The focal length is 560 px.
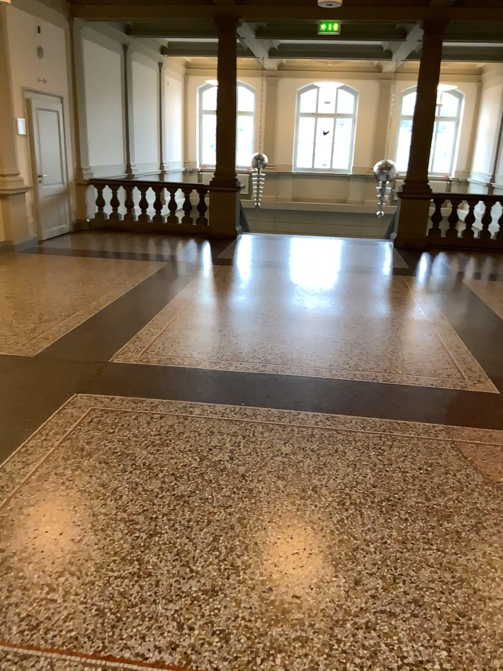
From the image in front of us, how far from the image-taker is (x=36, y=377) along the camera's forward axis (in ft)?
12.3

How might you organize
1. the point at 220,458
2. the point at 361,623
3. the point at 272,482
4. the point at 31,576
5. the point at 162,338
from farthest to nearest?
the point at 162,338
the point at 220,458
the point at 272,482
the point at 31,576
the point at 361,623

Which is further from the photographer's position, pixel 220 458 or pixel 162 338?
pixel 162 338

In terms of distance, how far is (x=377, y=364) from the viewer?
4.14m

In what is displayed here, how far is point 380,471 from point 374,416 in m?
0.63

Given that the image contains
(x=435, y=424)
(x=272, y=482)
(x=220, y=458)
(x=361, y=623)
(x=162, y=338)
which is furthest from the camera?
(x=162, y=338)

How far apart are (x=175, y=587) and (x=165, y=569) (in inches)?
4.1

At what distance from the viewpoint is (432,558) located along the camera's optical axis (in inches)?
85.8

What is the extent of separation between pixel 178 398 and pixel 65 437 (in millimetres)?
779

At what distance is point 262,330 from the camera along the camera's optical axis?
4.80 m

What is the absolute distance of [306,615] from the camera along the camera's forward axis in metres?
1.89

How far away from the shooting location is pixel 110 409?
332cm

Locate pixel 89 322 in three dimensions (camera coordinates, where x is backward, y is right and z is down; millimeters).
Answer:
(-4848, -1404, -50)

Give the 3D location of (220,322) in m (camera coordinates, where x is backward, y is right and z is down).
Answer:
(-4.98, -0.27, -0.05)

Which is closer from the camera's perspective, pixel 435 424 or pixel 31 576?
pixel 31 576

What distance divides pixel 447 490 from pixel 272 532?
2.95 feet

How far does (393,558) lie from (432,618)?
0.29 m

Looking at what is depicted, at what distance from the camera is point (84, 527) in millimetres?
2291

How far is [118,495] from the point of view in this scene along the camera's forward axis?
250 cm

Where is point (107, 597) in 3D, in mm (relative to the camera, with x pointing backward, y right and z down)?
(-1938, -497, 937)

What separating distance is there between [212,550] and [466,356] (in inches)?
116

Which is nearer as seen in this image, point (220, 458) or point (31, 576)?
point (31, 576)

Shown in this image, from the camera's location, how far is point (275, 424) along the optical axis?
3.21 m
